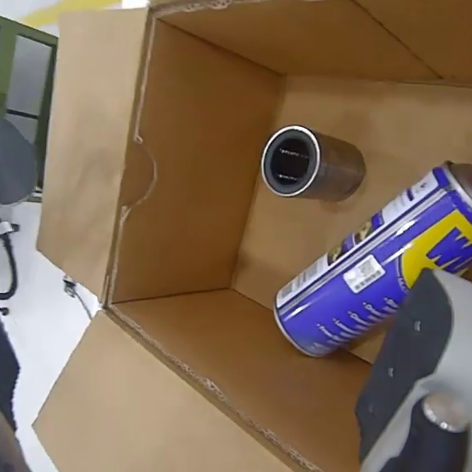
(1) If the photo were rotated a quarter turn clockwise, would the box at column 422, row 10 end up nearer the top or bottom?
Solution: Bottom.
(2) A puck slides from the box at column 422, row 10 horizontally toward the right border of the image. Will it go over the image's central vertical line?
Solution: No.
